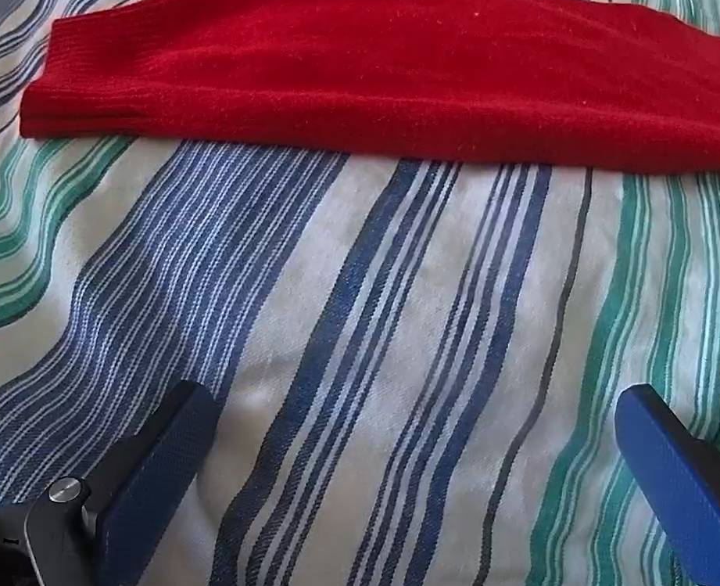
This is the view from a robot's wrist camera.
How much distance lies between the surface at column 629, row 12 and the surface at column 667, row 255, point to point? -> About 140 mm
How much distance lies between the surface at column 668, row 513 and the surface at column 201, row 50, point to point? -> About 190 mm
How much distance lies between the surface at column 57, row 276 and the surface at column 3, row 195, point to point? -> About 43 mm
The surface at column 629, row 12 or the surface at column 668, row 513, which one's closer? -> The surface at column 668, row 513
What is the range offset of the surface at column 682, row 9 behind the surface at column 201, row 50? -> About 68 mm
